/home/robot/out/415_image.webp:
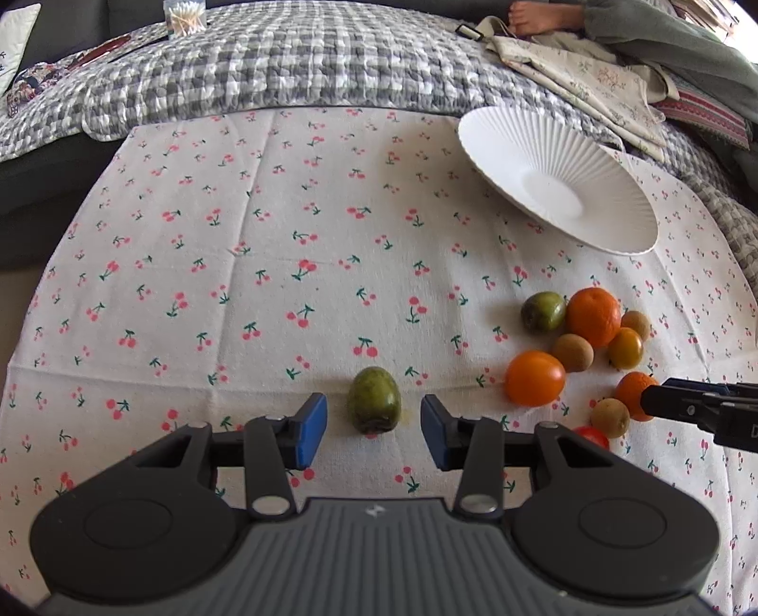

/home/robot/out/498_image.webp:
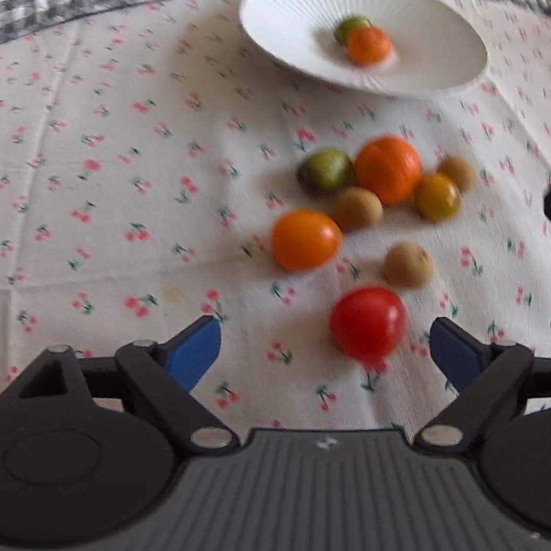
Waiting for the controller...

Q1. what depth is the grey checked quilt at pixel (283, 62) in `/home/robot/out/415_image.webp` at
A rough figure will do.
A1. About 315 mm from the camera.

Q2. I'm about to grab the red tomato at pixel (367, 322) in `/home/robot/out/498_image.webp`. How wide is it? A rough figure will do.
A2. Around 39 mm, I'd say.

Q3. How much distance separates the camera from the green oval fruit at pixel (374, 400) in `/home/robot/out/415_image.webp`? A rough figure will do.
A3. It's about 167 mm away.

